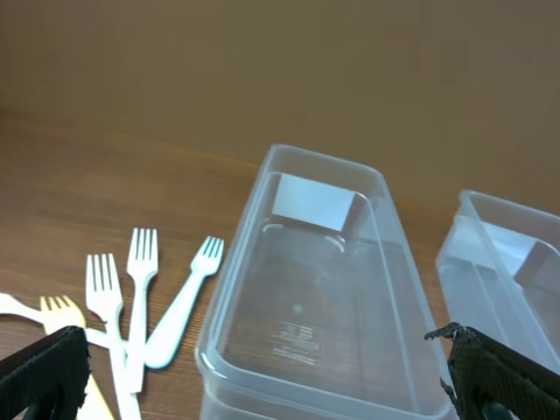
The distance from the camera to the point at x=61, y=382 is 8 cm.
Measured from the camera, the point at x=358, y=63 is 55 cm away.
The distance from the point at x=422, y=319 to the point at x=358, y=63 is 42 cm.
